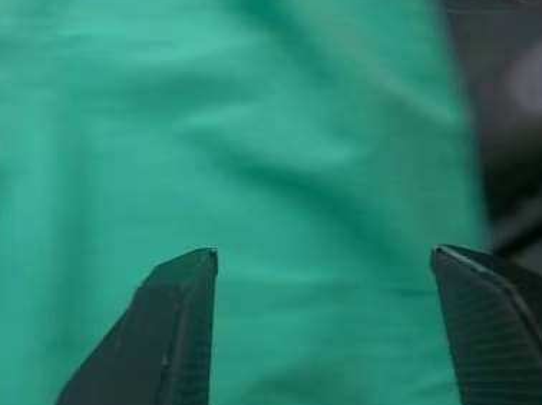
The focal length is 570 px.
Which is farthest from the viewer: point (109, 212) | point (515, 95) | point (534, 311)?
point (515, 95)

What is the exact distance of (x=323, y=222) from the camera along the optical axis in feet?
0.539

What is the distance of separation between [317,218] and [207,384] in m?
0.087

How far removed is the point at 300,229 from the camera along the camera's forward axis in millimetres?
163

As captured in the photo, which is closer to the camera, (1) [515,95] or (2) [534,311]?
(2) [534,311]

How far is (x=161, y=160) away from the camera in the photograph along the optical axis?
0.167 meters

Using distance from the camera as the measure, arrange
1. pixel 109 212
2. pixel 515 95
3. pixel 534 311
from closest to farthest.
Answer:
pixel 534 311 → pixel 109 212 → pixel 515 95

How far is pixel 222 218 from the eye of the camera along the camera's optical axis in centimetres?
15.8

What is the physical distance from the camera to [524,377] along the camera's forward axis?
0.070 meters

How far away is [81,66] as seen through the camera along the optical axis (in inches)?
7.20

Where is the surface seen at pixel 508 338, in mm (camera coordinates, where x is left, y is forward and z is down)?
(-31, 74, 18)

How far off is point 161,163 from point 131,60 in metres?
0.040

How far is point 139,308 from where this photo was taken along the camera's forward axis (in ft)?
0.242

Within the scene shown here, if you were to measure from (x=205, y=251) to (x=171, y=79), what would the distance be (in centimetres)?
10.3

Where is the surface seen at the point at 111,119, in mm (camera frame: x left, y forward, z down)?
(49, 174, -25)

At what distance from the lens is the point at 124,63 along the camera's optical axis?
0.183m

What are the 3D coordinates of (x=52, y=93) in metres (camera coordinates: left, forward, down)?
(0.069, 0.177, -0.034)

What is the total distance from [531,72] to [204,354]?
1.322ft

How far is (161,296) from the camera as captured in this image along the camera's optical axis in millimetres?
76

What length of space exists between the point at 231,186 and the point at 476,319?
0.092m
